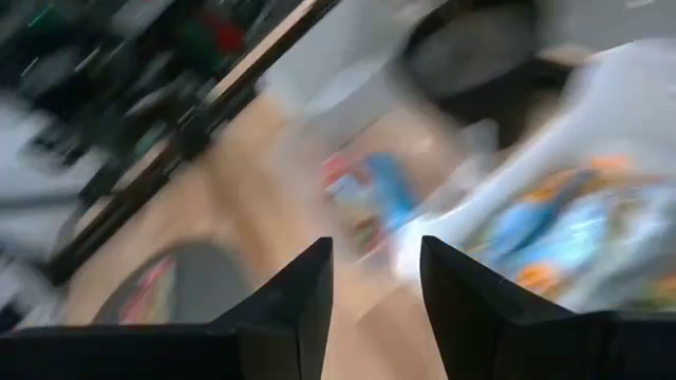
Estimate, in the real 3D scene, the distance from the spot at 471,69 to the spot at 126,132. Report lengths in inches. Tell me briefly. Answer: Roughly 16.7 inches in a straight line.
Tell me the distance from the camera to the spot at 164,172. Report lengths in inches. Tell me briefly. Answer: It's about 25.5 inches away.
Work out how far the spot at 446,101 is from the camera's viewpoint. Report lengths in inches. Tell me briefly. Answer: I'd estimate 10.3 inches.
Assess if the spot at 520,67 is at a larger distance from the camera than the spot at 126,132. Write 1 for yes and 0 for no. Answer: 0
